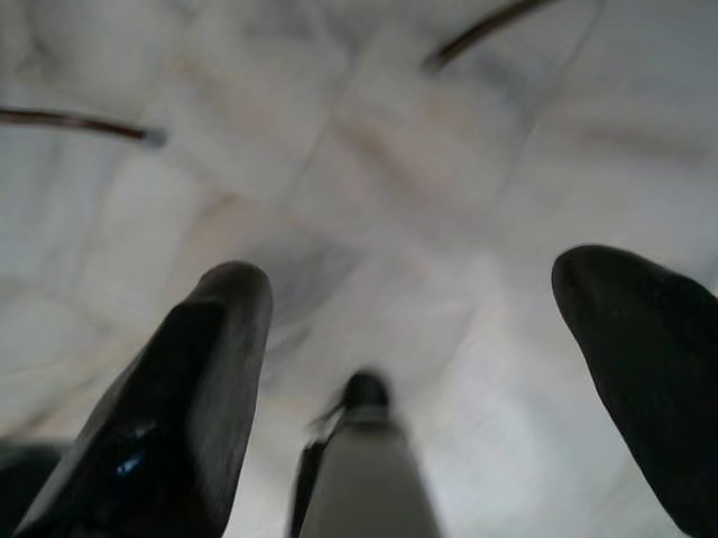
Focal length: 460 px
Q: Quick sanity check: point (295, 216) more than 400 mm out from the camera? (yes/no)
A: yes
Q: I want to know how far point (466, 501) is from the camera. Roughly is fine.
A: Estimated at 616 mm.
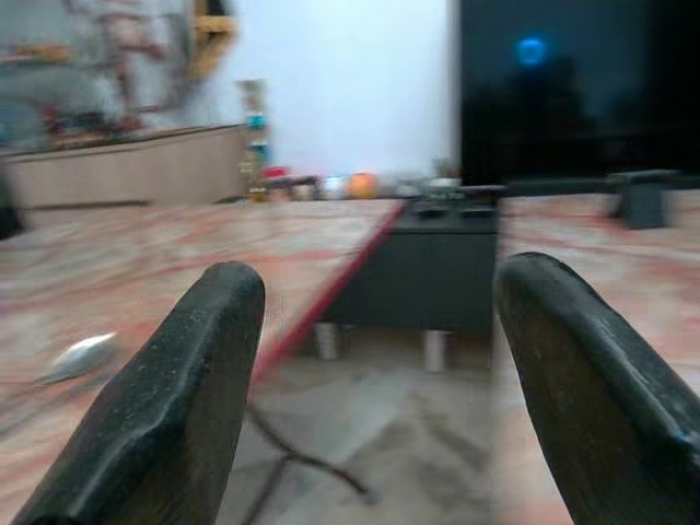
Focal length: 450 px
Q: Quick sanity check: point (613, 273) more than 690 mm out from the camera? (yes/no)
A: no
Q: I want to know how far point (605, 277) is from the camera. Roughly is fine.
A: Estimated at 481 mm.
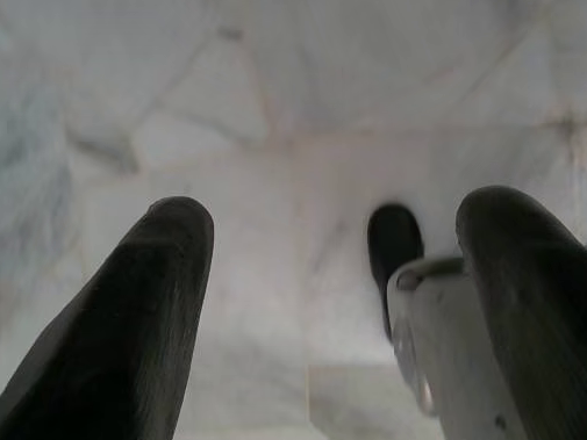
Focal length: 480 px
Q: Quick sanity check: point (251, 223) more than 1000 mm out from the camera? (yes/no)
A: no
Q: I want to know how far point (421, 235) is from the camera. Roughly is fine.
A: Estimated at 624 mm.
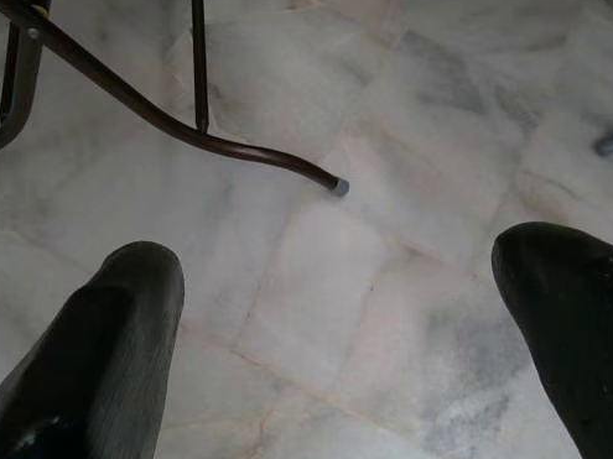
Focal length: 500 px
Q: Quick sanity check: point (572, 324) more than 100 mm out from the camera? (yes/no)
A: no
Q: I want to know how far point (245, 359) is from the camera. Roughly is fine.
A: Estimated at 662 mm.
